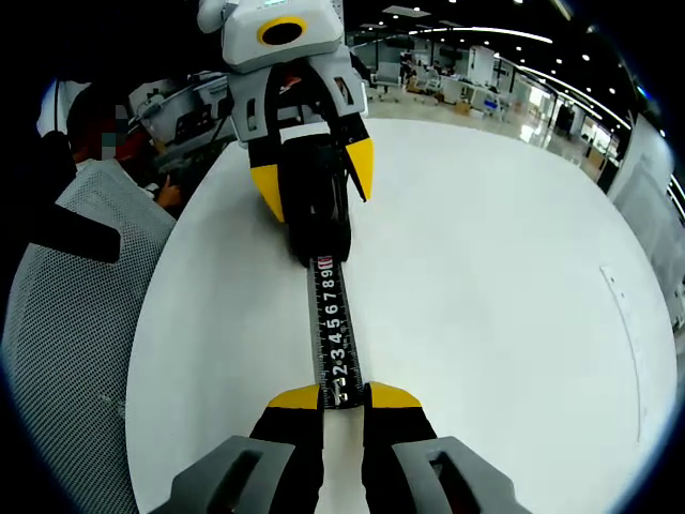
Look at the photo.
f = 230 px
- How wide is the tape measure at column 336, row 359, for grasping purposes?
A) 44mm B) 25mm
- B
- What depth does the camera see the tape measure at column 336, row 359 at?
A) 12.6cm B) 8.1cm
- A
